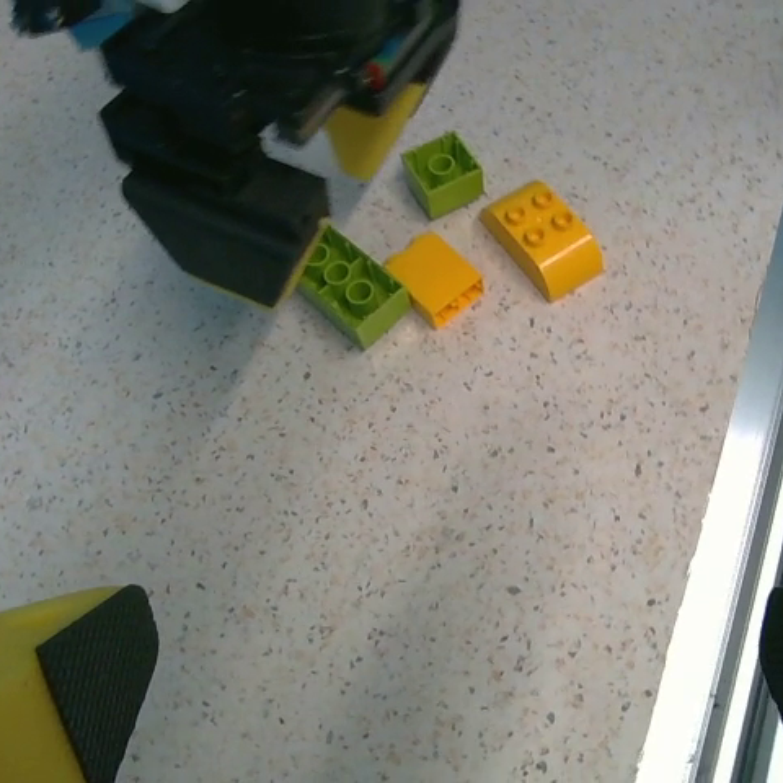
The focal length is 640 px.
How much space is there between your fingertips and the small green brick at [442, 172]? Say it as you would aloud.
Twenty-eight centimetres.
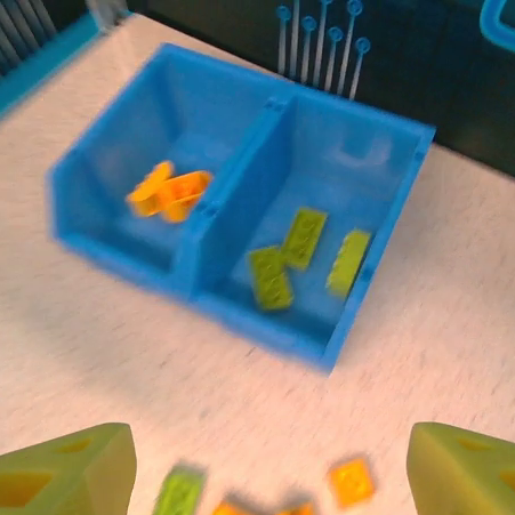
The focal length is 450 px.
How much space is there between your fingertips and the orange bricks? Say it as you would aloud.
Forty-three centimetres.
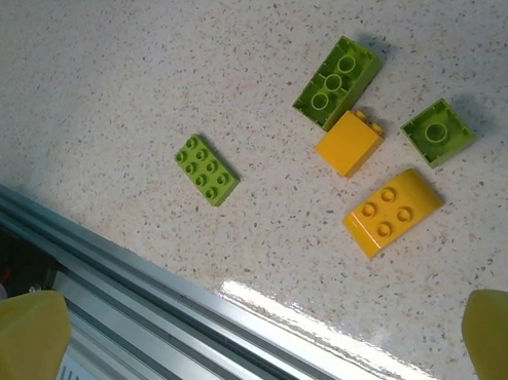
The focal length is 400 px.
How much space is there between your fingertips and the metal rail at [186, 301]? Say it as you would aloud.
Twenty-nine centimetres.
